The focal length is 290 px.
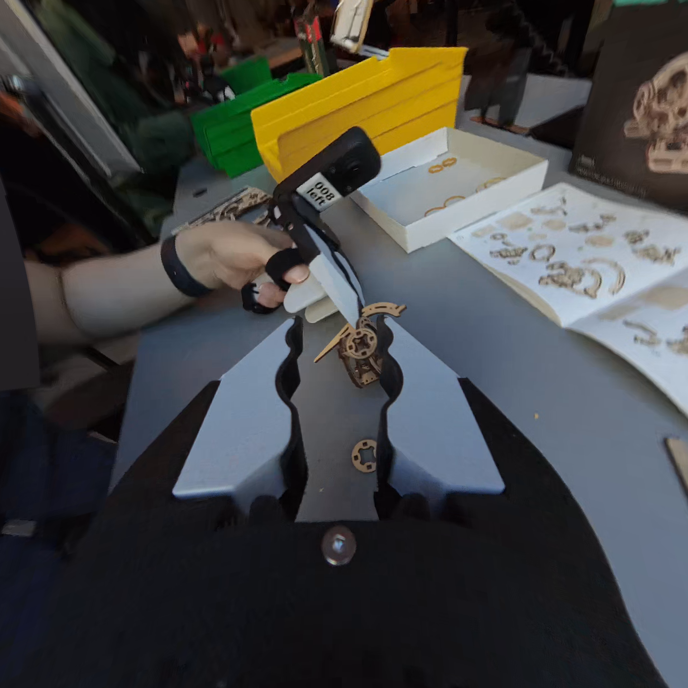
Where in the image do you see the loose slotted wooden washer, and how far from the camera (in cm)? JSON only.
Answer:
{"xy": [365, 455], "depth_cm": 20.2}

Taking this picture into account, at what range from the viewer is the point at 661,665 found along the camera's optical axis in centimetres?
12.0

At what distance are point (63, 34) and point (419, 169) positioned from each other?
94.4 centimetres

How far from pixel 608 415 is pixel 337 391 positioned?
180mm

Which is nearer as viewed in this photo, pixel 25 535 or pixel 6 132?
pixel 25 535

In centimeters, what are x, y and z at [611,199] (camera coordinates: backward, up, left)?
(-29.0, 14.5, -26.8)

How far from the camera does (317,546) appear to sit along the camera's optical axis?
0.050 meters

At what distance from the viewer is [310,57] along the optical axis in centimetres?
87.9

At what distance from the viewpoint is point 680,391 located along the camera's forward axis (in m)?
0.168

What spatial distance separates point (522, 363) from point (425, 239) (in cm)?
16.9

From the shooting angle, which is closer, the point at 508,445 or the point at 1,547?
the point at 508,445

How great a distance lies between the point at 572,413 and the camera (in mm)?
185

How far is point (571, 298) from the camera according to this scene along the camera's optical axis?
0.224 metres

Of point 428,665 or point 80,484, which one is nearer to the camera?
point 428,665

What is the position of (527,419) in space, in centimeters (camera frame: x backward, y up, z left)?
(-19.0, -5.0, -12.1)

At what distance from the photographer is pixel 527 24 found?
160.8cm

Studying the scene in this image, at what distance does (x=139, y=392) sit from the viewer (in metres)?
0.294

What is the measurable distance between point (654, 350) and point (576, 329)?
0.041 meters
